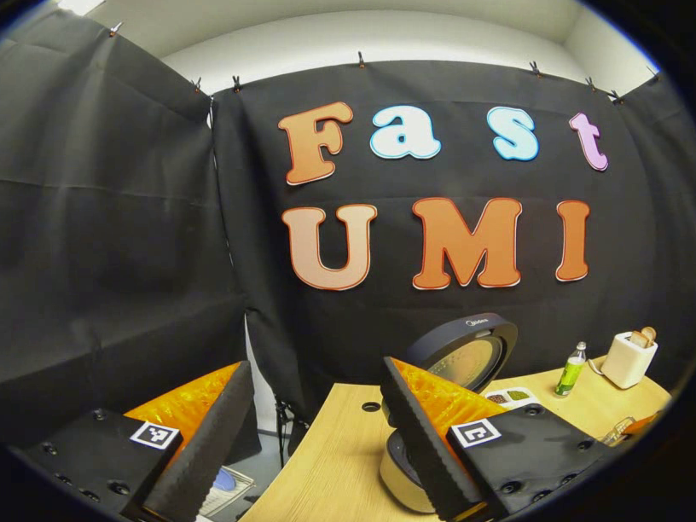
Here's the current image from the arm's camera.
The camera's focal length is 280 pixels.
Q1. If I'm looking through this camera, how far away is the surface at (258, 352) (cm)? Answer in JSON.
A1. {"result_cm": 107.0}

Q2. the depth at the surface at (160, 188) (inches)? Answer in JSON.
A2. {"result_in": 24.9}

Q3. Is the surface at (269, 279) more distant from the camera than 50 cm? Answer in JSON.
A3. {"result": true}

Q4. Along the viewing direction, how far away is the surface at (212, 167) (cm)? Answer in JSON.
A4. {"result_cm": 95.0}

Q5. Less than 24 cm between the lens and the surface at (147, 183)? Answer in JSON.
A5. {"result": false}

